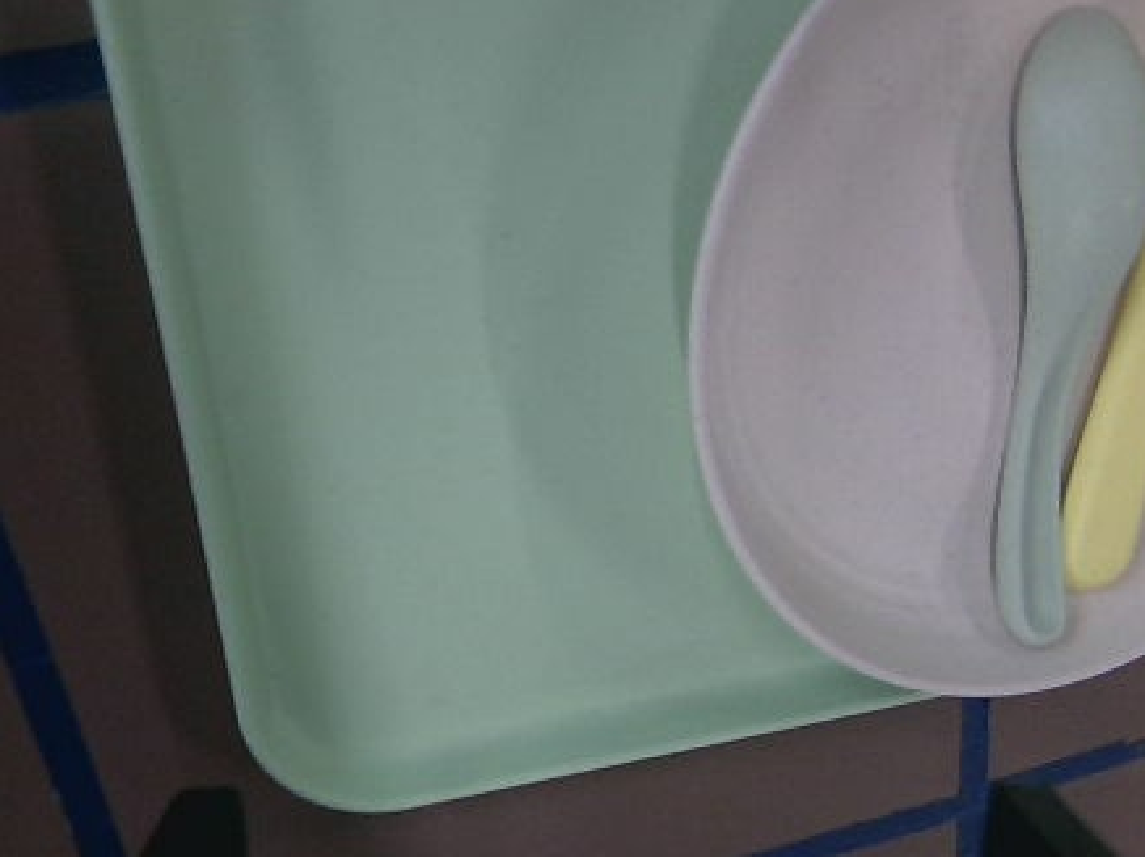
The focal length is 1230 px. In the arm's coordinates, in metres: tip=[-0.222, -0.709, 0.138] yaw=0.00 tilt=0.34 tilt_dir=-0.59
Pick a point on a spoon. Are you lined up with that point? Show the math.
Spoon: at (1086, 108)
Where the gripper would land: (418, 478)
Gap right in the image ≈ 0.156 m
Gap up in the image ≈ 0.073 m
Image right, in the arm's axes = (cos(yaw), sin(yaw)) = (cos(0.00), sin(0.00)) = (1.000, 0.000)
Image up, in the arm's axes = (-sin(yaw), cos(yaw)) = (0.000, 1.000)
Move = gap right · image right + gap up · image up = 0.156 · (1.000, 0.000) + 0.073 · (0.000, 1.000) = (0.156, 0.073) m
New position = tip + move = (-0.222, -0.709) + (0.156, 0.073) = (-0.066, -0.636) m
Length of the move = √(0.156² + 0.073²) = 0.172 m
Lined up (within 0.02 m)? 0.172 ≥ 0.02, so no
